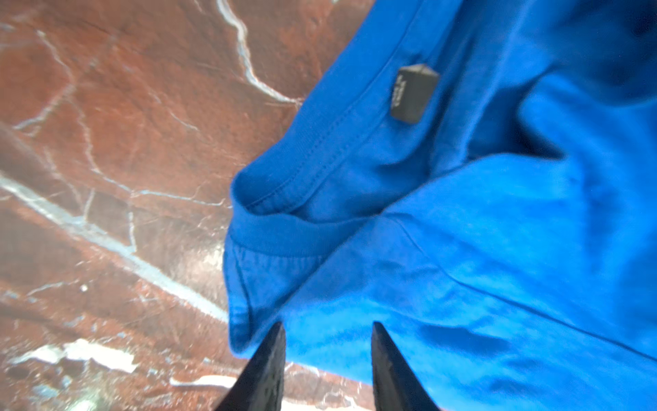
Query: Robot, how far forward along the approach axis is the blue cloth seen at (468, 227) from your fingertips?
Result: 1.7 cm
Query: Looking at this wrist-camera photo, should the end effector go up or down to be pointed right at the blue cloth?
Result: up
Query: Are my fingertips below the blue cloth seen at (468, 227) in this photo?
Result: yes
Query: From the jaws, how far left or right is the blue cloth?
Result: right: 5.8 cm
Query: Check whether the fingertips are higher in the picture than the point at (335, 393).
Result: yes
